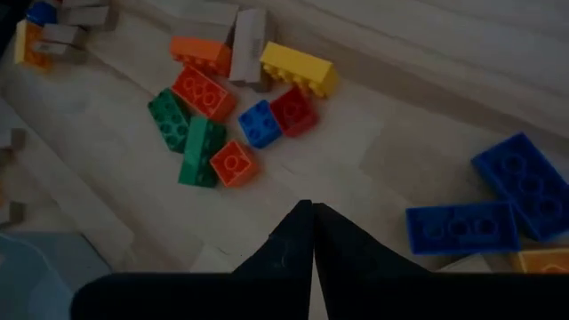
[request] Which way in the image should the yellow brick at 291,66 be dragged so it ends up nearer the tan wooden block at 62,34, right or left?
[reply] left
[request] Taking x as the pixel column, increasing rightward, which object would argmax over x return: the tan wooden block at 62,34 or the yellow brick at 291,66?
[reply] the yellow brick
